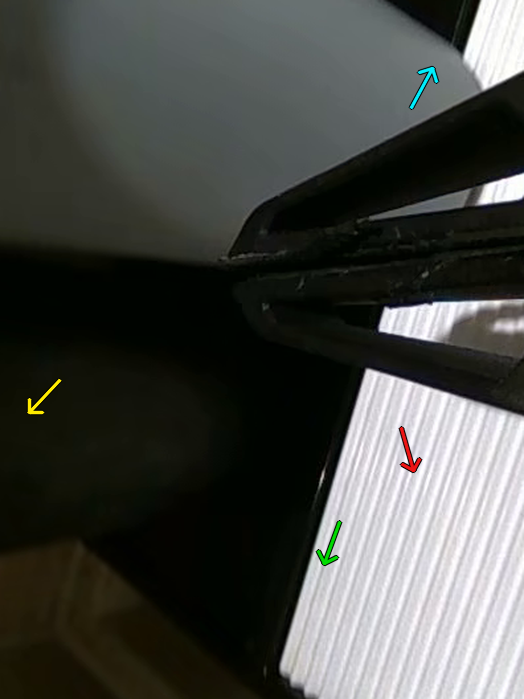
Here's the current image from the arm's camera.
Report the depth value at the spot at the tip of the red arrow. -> 19.7cm
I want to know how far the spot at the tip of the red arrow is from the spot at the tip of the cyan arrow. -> 8.9cm
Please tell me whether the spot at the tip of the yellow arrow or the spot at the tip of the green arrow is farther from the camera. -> the spot at the tip of the green arrow
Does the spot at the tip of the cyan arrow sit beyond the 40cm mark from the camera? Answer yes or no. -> no
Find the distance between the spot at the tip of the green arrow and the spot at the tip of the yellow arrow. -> 8.6cm
